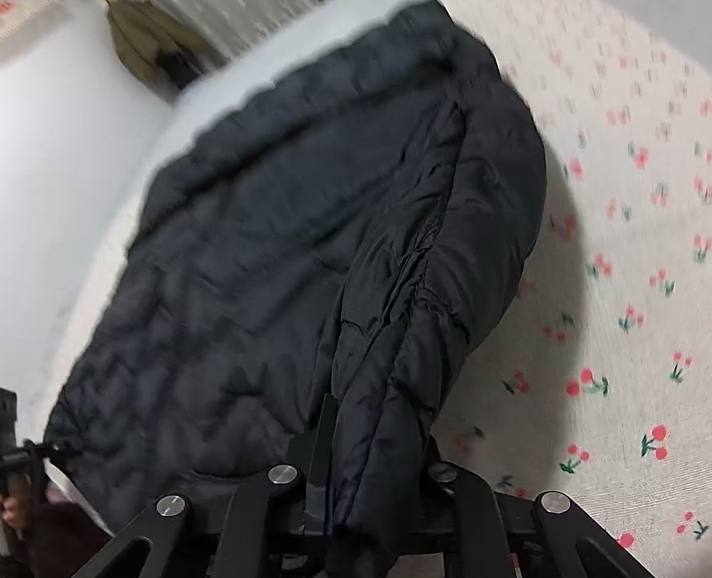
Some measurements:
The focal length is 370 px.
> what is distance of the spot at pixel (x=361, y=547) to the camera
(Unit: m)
About 0.070 metres
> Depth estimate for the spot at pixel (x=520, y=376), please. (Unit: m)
About 0.151 metres
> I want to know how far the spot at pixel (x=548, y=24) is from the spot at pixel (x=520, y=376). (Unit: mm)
About 359 millimetres
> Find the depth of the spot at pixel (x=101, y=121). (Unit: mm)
About 1763 millimetres
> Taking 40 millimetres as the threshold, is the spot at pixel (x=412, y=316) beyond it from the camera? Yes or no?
Yes
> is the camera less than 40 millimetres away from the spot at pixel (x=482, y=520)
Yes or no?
No
